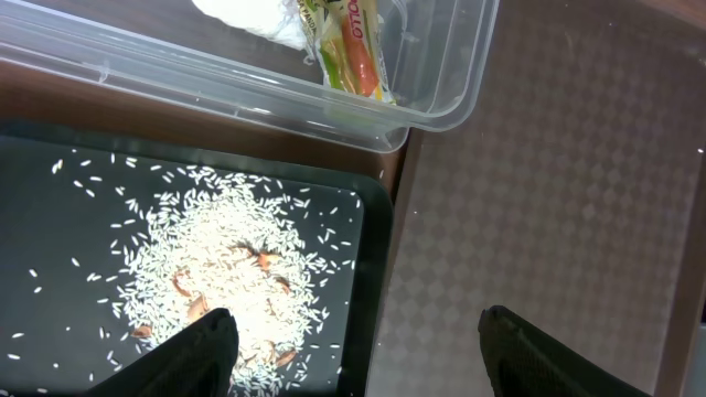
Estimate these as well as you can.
**distance from camera to the spot at <161, 255>?
A: 23.5cm
B: 43.8cm**
A

**distance from camera to the spot at <378, 347>?
A: 13.2cm
B: 110.8cm
C: 26.9cm
D: 54.6cm**
C

**distance from camera to the spot at <549, 228>?
A: 288.4cm
B: 29.8cm
C: 135.3cm
D: 63.5cm**
B

**distance from camera to the spot at <498, 135>?
A: 8.7cm
B: 15.7cm
C: 28.6cm
D: 4.8cm**
C

**distance from camera to the spot at <420, 63>?
A: 48.0cm
B: 26.4cm**
B

**distance from camera to the spot at <307, 373>?
A: 9.8cm
B: 25.8cm
C: 15.9cm
D: 6.1cm**
B

